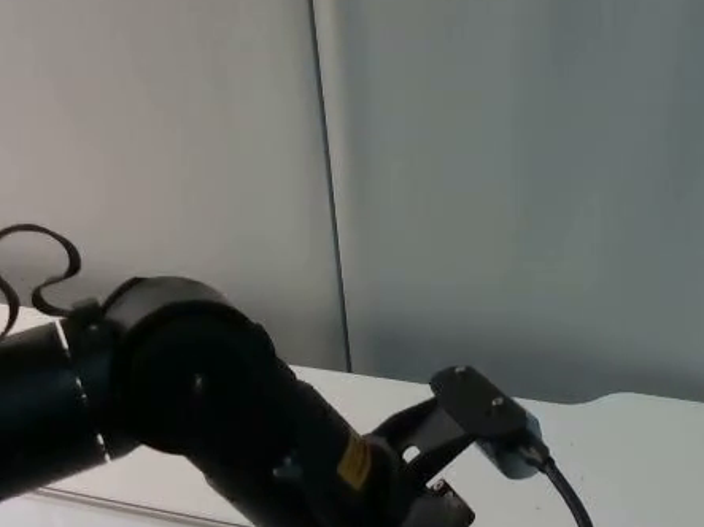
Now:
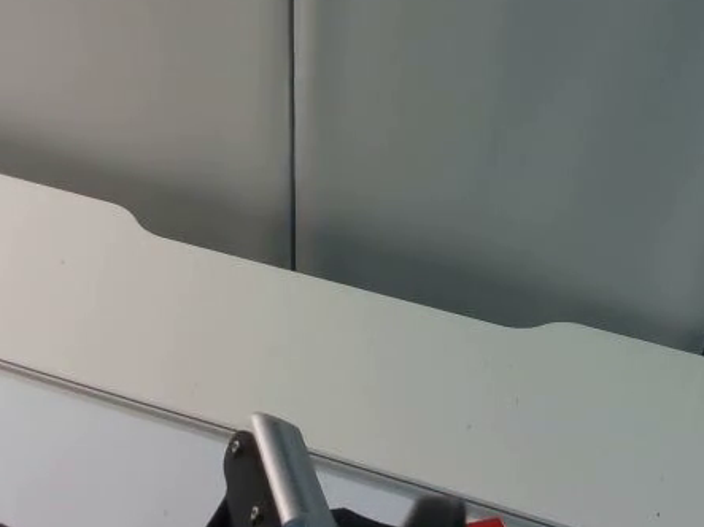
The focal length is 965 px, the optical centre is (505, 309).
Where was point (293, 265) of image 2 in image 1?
[349, 365]
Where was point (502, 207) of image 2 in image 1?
[546, 287]
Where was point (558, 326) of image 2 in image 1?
[615, 397]
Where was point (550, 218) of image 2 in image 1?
[594, 292]
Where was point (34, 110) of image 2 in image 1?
[92, 248]
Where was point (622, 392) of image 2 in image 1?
[686, 458]
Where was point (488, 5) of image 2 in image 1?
[510, 100]
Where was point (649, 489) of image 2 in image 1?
out of view
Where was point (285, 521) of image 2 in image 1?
out of view
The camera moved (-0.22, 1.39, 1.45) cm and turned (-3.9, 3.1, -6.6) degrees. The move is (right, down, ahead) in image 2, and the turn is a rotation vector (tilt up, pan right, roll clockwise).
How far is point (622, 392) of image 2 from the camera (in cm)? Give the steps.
Match in image 1: (686, 458)
Lens distortion: small
With the camera's turn undone = (686, 458) rotated by (3.9, -3.1, 6.6) degrees = (617, 407)
Shift in y = 407 - 392 = 15 px
Pixels from centre = 407 - 309 = 98 px
Depth = (focal length × move down - pixels from centre × move ahead) / shift = (965 × 1.39 - 98 × 1.45) / 15 = (1341.35 - 142.1) / 15 = 1199.25 / 15 = 80.0 cm
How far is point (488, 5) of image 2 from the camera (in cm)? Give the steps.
Match in image 1: (510, 100)
Lens distortion: small
With the camera's turn undone = (510, 100) rotated by (3.9, -3.1, 6.6) degrees = (486, 29)
Shift in y = 29 - 5 = 24 px
Pixels from centre = 29 - 309 = -280 px
Depth = (focal length × move down - pixels from centre × move ahead) / shift = (965 × 1.39 - (-280) × 1.45) / 24 = (1341.35 - (-406)) / 24 = 1747.35 / 24 = 72.8 cm
